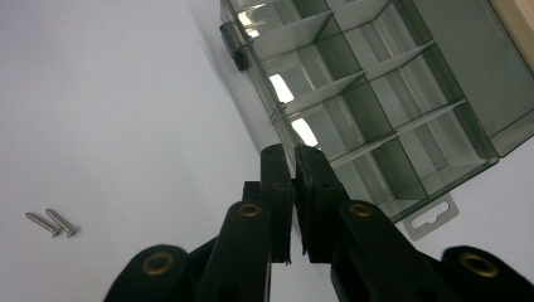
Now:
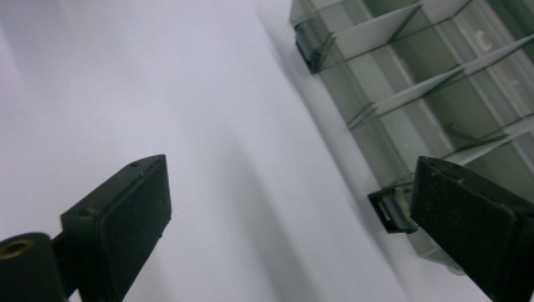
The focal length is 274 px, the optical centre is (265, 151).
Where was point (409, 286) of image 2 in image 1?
hidden
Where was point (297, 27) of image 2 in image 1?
[222, 27]
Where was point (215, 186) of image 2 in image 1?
[146, 177]
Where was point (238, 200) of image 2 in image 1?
[167, 189]
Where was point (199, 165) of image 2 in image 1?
[130, 157]
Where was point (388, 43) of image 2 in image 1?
[313, 43]
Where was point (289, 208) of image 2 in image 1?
[215, 195]
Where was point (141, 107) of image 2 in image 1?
[71, 100]
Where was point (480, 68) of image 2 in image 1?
[392, 69]
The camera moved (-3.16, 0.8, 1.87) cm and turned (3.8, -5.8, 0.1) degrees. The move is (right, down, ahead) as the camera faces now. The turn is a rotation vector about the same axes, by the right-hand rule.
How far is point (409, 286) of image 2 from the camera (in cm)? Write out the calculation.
In image 1: hidden, so can't triangulate
Depth by eye ~ 17.2 cm
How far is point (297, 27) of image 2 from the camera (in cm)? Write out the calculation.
In image 1: (222, 27)
Lens distortion: small
Corrected for the turn = (222, 27) rotated by (-3.8, 5.8, -0.1) degrees = (251, 50)
Parallax in x = 251 - 297 = -46 px
Pixels from centre = 251 - 265 = -14 px
Depth = (focal length * move right - pixels from centre * move ahead) / parallax = (274 * (-3.16) - (-14) * 1.87) / (-46) = (-865.84 - (-26.18)) / (-46) = -839.66 / (-46) = 18.3 cm
